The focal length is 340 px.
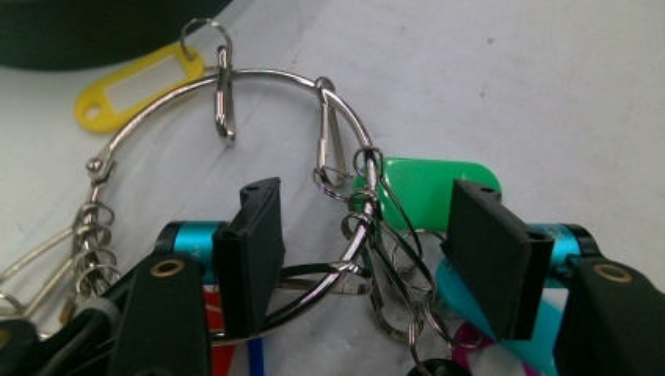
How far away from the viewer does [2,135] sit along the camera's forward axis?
4.68 inches

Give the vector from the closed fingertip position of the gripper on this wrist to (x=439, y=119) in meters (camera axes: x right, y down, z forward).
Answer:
(0.029, -0.032, 0.009)

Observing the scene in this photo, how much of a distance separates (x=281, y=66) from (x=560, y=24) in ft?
0.38

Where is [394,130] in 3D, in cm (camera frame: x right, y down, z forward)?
(2.2, -2.0, 12.1)

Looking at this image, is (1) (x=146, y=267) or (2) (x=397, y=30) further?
(2) (x=397, y=30)

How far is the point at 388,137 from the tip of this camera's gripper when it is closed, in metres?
0.03

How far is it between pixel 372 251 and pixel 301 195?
0.106 feet

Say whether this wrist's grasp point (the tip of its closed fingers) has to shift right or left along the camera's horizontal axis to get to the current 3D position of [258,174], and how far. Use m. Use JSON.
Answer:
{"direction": "left", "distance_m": 0.035}

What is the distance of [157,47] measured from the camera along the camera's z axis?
5.10 inches

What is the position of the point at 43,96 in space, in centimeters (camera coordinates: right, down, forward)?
(-10.6, -3.4, 12.4)

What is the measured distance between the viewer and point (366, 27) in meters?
0.14

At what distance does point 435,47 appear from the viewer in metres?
0.13

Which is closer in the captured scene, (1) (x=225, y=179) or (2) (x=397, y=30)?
(1) (x=225, y=179)

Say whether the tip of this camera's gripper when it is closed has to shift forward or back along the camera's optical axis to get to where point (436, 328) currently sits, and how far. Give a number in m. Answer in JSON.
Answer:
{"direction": "back", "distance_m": 0.020}

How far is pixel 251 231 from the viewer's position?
66 mm

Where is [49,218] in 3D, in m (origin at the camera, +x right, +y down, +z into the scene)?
(-0.092, 0.010, 0.109)

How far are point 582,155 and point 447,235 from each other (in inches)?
2.61

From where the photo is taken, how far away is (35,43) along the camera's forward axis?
0.368 ft

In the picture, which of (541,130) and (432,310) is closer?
(432,310)

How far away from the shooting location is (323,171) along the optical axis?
107 mm

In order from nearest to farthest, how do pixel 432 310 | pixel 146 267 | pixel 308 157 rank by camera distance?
pixel 146 267
pixel 432 310
pixel 308 157

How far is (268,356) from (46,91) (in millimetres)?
124

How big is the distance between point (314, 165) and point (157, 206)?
53 millimetres

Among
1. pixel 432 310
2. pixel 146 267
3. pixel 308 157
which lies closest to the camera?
pixel 146 267

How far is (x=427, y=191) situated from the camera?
0.10 meters

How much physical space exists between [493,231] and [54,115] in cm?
14.7

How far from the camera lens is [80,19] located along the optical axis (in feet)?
0.36
